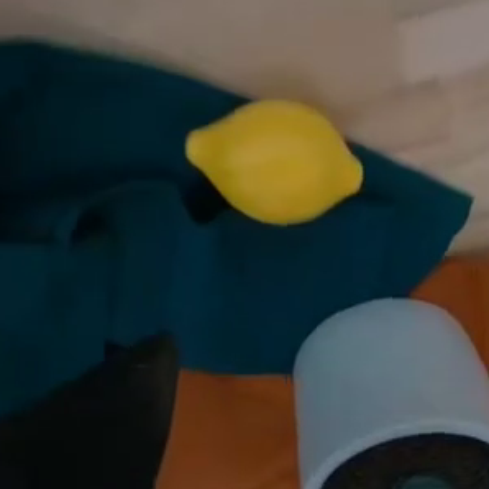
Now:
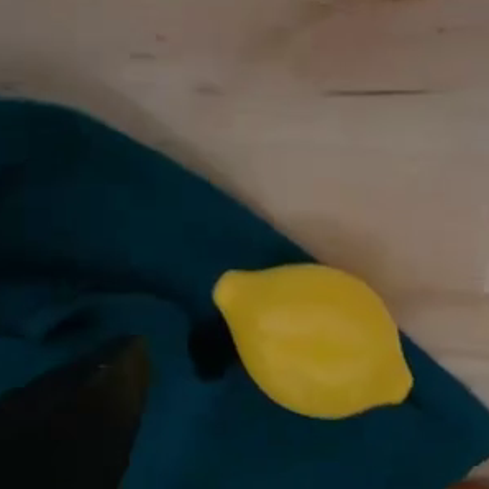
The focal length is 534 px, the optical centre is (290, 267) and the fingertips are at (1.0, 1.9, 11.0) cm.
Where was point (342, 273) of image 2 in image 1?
[279, 102]
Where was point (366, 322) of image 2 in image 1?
[310, 131]
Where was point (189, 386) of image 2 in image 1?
[194, 236]
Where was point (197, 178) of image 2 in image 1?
[141, 65]
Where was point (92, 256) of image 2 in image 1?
[85, 160]
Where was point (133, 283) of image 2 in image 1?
[124, 171]
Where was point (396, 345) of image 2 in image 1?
[342, 144]
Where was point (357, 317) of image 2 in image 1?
[302, 130]
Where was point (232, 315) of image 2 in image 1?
[205, 165]
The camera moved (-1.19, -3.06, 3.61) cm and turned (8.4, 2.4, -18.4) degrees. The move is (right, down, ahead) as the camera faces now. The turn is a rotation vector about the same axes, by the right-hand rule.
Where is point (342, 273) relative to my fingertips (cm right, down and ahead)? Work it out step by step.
In image 1: (279, 102)
Lens distortion: small
Corrected for the turn = (279, 102) rotated by (-8.4, -2.4, 18.4) degrees = (296, 185)
Disparity in y = 185 - 273 = -88 px
Pixels from centre = 185 - 267 = -82 px
Depth = (focal length · move down - pixels from centre · move ahead) / disparity = (534 · (-3.06) - (-82) · 3.61) / (-88) = (-1634.04 - (-296.02)) / (-88) = -1338.02 / (-88) = 15.2 cm
Right of the camera = (x - centre x) · depth / focal length = (342 - 290) · 15.2 / 534 = 1.5 cm
Down from the camera = (y - centre y) · depth / focal length = (273 - 267) · 15.2 / 534 = 0.2 cm
From the fingertips = (right, down, depth) - fingertips = (1.5, 0.2, 15.2) - (1.0, 1.9, 11.0) = (0.5, -1.7, 4.2) cm
Between the fingers? no
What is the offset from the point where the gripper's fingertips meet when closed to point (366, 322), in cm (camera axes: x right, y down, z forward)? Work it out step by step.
In image 1: (310, 131)
Lens distortion: small
Corrected for the turn = (310, 131) rotated by (-8.4, -2.4, 18.4) degrees = (316, 220)
Disparity in y = 220 - 322 = -102 px
Pixels from centre = 220 - 267 = -47 px
Depth = (focal length · move down - pixels from centre · move ahead) / disparity = (534 · (-3.06) - (-47) · 3.61) / (-102) = (-1634.04 - (-169.67)) / (-102) = -1464.37 / (-102) = 14.4 cm
Right of the camera = (x - centre x) · depth / focal length = (366 - 290) · 14.4 / 534 = 2.0 cm
Down from the camera = (y - centre y) · depth / focal length = (322 - 267) · 14.4 / 534 = 1.5 cm
From the fingertips = (right, down, depth) - fingertips = (2.0, 1.5, 14.4) - (1.0, 1.9, 11.0) = (1.0, -0.4, 3.4) cm
Between the fingers? no
